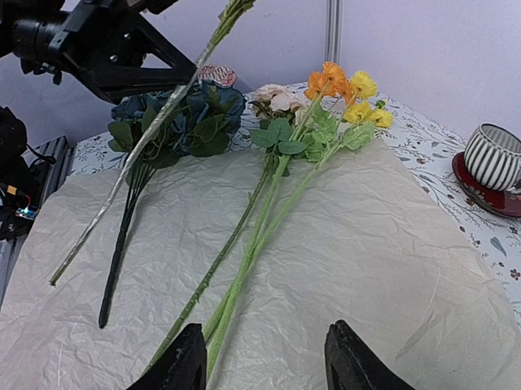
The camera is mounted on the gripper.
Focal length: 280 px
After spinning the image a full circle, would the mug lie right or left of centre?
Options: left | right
right
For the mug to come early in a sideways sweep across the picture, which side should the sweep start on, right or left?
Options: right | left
right
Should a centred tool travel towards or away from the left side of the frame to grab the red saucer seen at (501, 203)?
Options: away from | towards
away from
